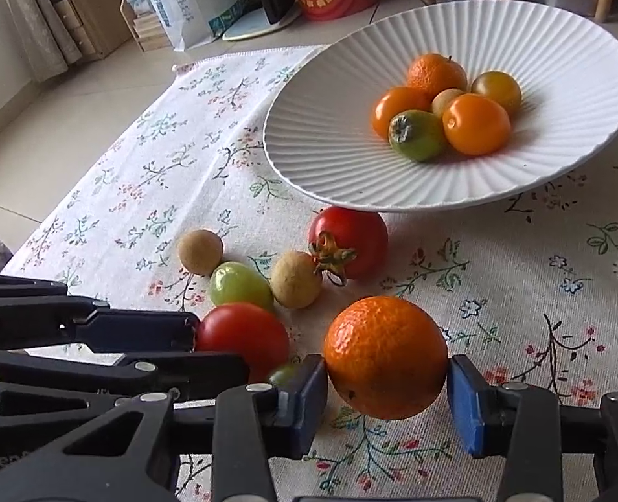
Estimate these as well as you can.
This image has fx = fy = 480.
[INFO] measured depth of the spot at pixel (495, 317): 18.7 centimetres
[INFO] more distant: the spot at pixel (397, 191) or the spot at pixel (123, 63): The spot at pixel (123, 63)
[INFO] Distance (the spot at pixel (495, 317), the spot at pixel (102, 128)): 145.4 centimetres
